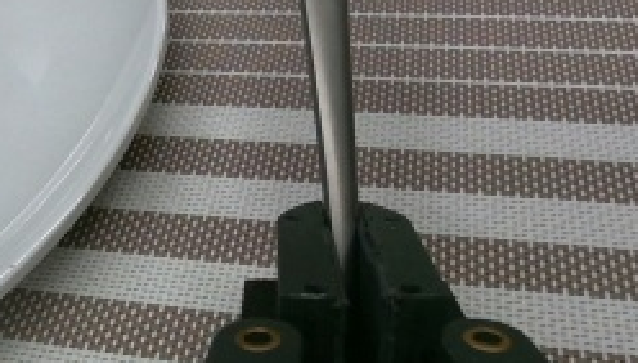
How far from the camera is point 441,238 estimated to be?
121 mm

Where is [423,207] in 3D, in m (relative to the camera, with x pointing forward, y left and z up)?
(0.126, -0.023, -0.006)

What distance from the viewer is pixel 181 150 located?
13.9 centimetres

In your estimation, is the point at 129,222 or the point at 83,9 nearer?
the point at 129,222

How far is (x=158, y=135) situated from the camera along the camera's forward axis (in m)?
0.142

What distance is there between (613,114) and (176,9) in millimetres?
124

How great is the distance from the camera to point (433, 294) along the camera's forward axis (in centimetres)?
7.3

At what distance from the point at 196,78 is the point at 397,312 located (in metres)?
0.103

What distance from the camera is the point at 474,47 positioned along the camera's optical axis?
6.06 inches

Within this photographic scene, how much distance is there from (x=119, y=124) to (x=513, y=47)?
103mm

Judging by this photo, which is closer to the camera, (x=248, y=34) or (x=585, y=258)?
(x=585, y=258)

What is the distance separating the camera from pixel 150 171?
0.445 ft

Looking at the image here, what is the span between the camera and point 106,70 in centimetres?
13.9

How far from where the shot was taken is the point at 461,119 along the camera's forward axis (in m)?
0.140

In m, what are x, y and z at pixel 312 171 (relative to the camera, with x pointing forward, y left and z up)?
(0.133, 0.002, 0.002)

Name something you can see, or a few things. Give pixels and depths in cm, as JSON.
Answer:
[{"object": "slim utensil handle", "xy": [320, 60], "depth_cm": 8.6}]

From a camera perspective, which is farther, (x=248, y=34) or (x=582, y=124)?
(x=248, y=34)
